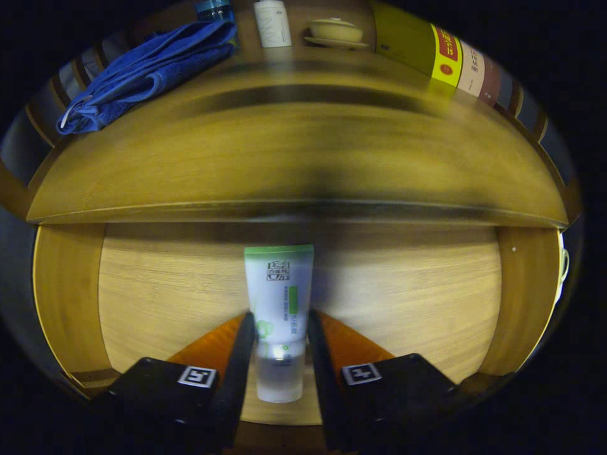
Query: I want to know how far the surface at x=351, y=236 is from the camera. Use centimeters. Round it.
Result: Roughly 15 cm.
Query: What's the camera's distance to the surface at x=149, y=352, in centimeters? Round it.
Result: The surface at x=149, y=352 sits about 11 cm away.
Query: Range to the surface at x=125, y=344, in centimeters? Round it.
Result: The camera is 11 cm from the surface at x=125, y=344.
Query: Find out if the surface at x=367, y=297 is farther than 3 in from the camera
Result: Yes.
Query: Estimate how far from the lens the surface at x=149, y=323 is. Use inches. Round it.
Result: I'd estimate 5 in.
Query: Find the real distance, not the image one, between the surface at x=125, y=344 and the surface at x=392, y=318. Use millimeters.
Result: Roughly 254 mm in a straight line.
